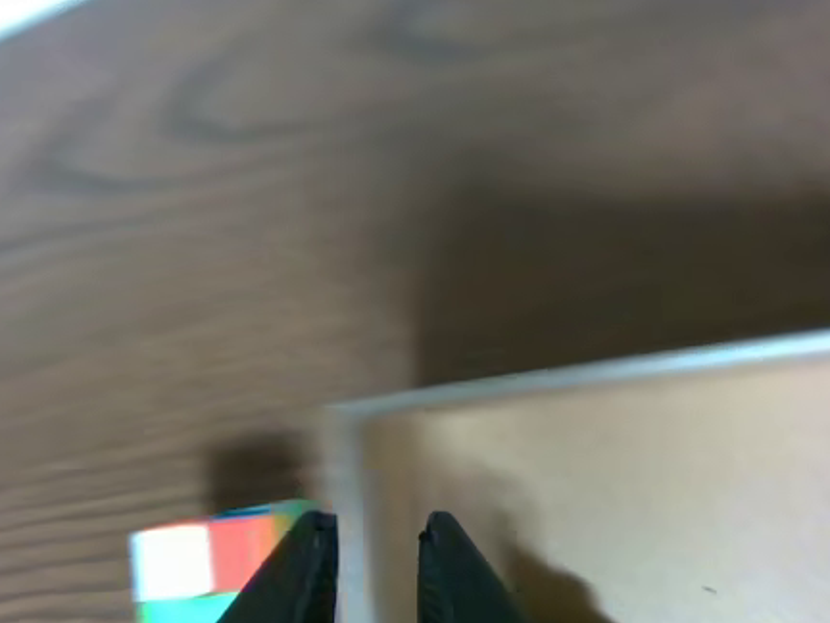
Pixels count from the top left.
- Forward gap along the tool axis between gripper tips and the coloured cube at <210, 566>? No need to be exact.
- 9 centimetres
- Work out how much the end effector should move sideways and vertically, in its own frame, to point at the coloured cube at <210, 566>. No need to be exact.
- left: 5 centimetres / down: 10 centimetres
